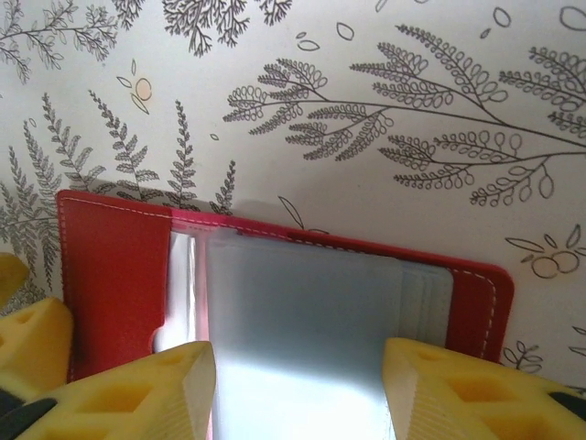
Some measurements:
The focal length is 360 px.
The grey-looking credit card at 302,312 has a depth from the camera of 3.9 in.
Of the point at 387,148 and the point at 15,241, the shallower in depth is the point at 387,148.
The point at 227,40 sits 4.1 in from the camera.
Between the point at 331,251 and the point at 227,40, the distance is 2.7 in.
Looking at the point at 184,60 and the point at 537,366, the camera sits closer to the point at 537,366.
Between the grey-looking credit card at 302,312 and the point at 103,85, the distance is 4.3 in.
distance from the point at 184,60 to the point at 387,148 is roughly 2.8 in
